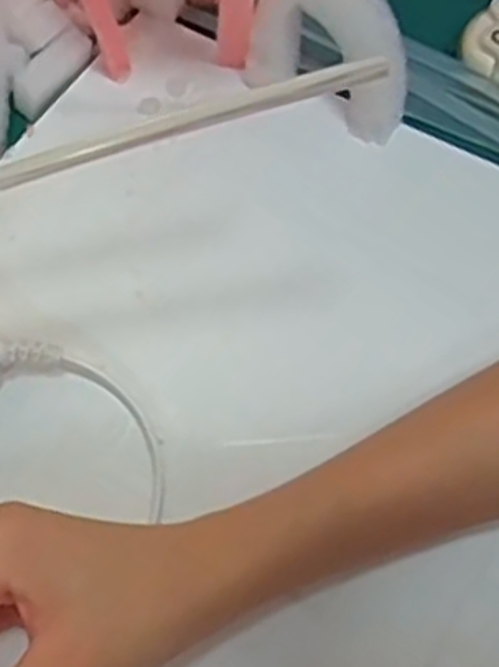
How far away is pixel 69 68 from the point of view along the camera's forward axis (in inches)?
18.07

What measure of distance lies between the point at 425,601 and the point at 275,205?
177mm

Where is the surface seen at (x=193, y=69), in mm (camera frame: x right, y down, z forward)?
(-27, -128, 468)

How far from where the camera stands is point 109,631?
0.972 feet

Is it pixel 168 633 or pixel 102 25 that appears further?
pixel 102 25

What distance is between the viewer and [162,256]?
41.9cm

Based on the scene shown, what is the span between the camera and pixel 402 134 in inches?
17.64

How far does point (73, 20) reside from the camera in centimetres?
46.0

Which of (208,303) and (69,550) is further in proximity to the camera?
(208,303)

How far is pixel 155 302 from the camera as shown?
1.341 feet

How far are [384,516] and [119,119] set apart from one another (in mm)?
236

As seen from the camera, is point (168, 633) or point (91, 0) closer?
point (168, 633)

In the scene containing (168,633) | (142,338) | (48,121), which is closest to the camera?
(168,633)

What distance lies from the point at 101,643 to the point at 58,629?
1.3 centimetres

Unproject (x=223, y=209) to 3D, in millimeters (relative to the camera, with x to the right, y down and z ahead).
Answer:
(-12, -55, 429)

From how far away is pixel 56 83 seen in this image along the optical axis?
0.457m

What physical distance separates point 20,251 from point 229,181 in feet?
0.320

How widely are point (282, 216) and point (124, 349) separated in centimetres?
9.5

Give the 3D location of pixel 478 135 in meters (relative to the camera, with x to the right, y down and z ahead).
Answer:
(0.103, -0.090, 0.446)

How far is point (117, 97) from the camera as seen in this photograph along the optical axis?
0.461m

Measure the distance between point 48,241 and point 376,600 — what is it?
0.652 ft

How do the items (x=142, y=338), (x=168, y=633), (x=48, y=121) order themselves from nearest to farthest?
(x=168, y=633) → (x=142, y=338) → (x=48, y=121)

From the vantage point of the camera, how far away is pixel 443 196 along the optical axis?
0.437m
